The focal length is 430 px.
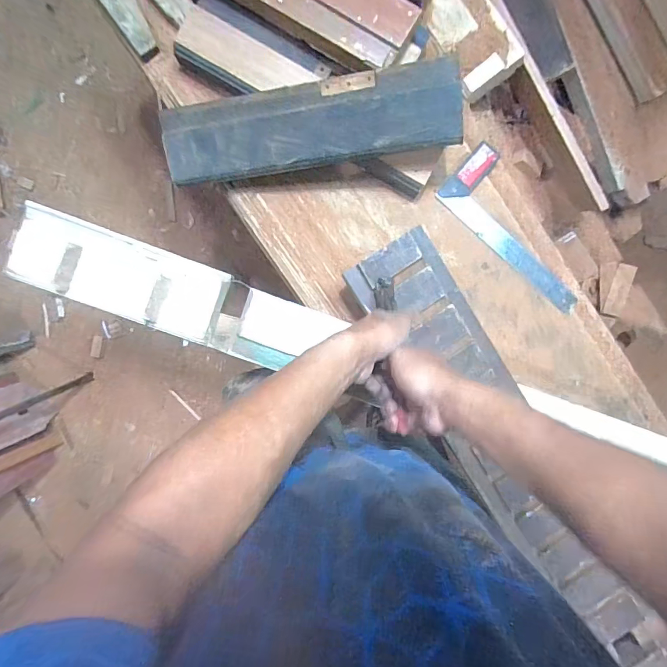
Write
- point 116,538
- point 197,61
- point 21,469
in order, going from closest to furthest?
point 116,538
point 197,61
point 21,469

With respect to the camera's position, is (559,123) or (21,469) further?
(21,469)

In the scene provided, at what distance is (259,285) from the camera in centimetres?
131.7

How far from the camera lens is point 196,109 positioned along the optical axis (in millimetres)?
628

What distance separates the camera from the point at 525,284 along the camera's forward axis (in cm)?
72.9

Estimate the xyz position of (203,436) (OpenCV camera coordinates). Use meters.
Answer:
(-0.096, 0.076, 0.316)

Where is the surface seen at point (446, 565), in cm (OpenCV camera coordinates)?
(6.6, 13.5, 24.9)

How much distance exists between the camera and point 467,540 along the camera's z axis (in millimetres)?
281

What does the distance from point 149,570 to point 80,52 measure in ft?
5.120

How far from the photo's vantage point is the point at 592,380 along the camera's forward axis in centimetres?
74.4

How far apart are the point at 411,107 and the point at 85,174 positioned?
3.600 feet

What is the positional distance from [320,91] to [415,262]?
0.278 metres

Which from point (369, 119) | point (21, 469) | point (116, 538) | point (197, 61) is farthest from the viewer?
point (21, 469)

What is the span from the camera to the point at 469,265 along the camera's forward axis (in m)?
0.728

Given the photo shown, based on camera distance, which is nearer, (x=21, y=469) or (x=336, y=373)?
(x=336, y=373)

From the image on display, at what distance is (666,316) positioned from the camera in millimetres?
1616

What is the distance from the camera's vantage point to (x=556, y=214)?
34.25 inches

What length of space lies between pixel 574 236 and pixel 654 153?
0.716 feet

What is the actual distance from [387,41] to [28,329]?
123.8 centimetres

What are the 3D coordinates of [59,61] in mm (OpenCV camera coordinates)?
(-814, -805, 1270)

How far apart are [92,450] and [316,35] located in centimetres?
125.4

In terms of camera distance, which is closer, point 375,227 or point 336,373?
point 336,373

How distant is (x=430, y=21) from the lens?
2.352ft
